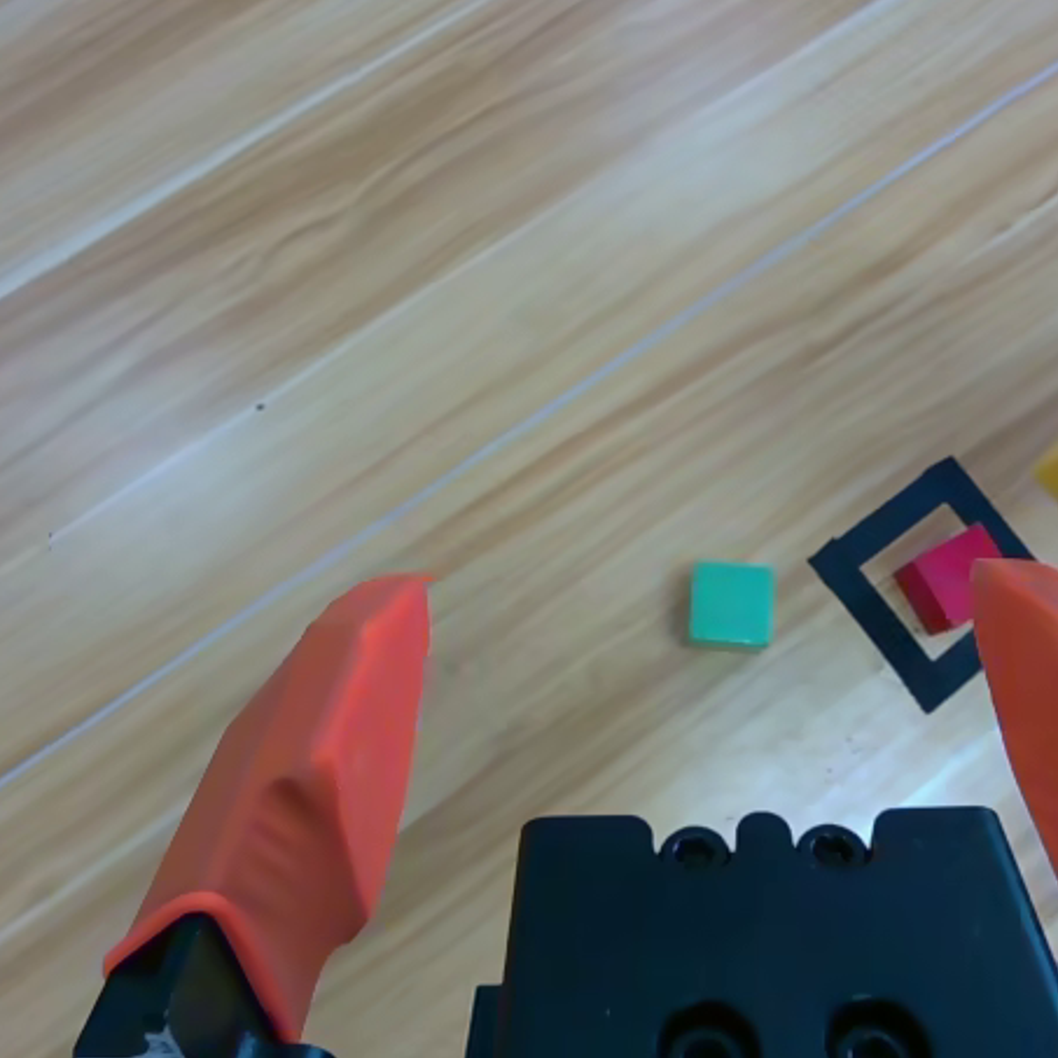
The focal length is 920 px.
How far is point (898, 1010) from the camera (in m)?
0.066
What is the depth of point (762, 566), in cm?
45.8
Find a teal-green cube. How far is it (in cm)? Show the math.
Pixel: (732, 596)
Opposite edges: (729, 648), (735, 564)
Size in pixels = sqrt((735 - 729)**2 + (648 - 564)**2) = 84 px
Physical size ~ 4.2 cm
Depth = focal length * physical size / size in pixels = 920 * 4.2 / 84 = 46.0 cm
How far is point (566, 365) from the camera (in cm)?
52.2
